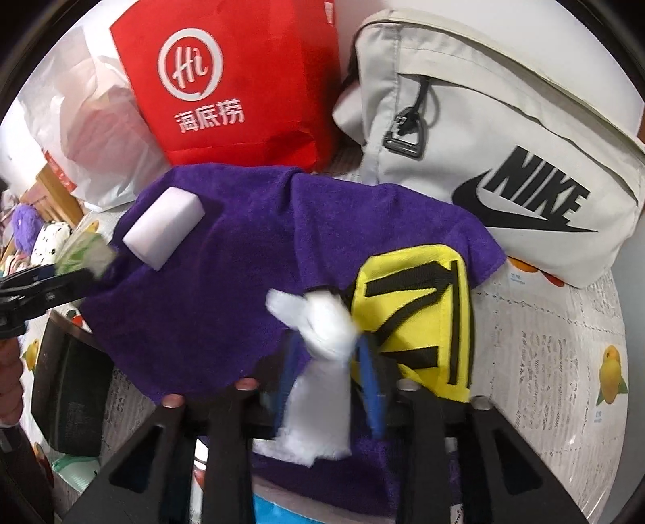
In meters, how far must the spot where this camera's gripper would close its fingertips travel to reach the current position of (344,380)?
0.024

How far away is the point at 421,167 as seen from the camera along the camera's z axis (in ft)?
0.539

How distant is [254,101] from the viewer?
17.9 centimetres

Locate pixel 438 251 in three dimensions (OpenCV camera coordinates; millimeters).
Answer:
(67, -14, 140)

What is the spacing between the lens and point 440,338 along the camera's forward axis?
11.2 centimetres

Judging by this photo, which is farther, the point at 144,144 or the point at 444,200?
the point at 144,144

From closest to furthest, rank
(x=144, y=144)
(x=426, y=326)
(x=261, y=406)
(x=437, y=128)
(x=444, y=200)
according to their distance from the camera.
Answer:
1. (x=261, y=406)
2. (x=426, y=326)
3. (x=437, y=128)
4. (x=444, y=200)
5. (x=144, y=144)

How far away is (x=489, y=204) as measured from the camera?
0.150 m

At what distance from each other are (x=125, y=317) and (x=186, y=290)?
0.072 m

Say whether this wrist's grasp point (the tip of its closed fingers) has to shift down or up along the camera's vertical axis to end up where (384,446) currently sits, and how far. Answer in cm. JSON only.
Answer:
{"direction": "down", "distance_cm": 6.2}

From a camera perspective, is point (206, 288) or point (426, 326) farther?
point (206, 288)

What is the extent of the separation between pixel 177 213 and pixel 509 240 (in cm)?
29.4

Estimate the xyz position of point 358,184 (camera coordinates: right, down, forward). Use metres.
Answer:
(0.025, -0.073, 0.192)

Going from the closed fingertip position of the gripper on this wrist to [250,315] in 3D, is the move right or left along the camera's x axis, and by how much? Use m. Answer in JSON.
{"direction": "left", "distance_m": 0.057}

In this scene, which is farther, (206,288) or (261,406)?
(206,288)

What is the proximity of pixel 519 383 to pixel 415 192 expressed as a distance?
16.9 cm

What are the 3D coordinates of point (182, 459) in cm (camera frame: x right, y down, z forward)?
(-3.9, 4.9, 4.4)

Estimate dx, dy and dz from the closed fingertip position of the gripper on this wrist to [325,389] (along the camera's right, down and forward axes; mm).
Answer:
(-2, 17, -23)

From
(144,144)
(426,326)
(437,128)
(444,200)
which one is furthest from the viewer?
(144,144)

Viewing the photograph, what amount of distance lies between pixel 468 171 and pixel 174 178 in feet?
0.999

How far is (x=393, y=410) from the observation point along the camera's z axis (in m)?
0.066

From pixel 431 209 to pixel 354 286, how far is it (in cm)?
8.2

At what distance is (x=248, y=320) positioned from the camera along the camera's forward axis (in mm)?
171

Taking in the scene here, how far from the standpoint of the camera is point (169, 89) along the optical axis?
0.167 meters

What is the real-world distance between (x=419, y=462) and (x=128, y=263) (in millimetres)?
289

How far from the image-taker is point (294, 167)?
20.1 centimetres

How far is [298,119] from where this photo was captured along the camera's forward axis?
192mm
